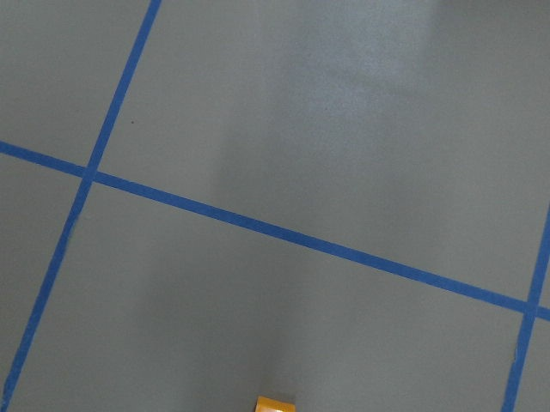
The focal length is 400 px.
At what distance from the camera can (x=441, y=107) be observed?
35.8 centimetres

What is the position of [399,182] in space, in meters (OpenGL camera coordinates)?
(0.109, 0.020, -0.350)

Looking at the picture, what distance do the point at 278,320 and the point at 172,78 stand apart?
23.8cm

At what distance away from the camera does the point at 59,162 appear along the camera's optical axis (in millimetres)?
360

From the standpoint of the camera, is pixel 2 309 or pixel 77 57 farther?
pixel 77 57

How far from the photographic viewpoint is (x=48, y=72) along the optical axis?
37.1cm

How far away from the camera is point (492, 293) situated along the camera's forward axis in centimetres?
33.7

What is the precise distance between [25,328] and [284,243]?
9.29 inches

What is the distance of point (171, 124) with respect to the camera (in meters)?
0.362

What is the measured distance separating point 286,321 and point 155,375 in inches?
4.71

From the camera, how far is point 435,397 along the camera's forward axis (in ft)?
1.074

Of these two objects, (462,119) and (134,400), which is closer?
(134,400)

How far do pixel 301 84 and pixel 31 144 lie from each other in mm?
253

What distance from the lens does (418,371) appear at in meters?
0.330

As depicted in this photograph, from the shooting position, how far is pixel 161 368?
335 mm

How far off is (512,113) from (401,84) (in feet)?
0.334

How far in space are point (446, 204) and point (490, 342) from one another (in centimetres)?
12.0

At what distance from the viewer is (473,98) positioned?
14.11 inches

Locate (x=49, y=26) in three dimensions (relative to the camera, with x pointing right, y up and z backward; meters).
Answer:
(-0.216, 0.170, -0.377)

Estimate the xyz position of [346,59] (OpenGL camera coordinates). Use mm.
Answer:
(65, 134, -366)

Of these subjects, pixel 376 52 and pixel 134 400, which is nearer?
pixel 134 400
